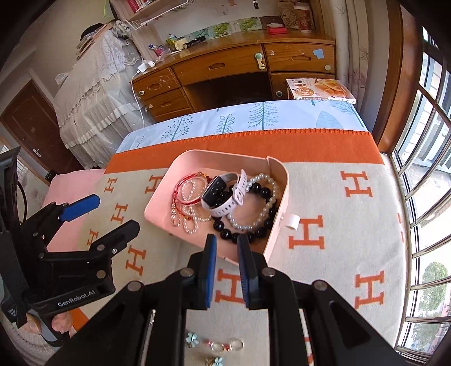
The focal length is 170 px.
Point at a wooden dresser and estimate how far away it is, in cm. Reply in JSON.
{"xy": [201, 78], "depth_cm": 77.4}
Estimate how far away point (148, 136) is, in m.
0.43
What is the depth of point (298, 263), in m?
0.18
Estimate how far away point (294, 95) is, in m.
0.49
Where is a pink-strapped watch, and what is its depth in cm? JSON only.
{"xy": [209, 200], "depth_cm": 23.6}
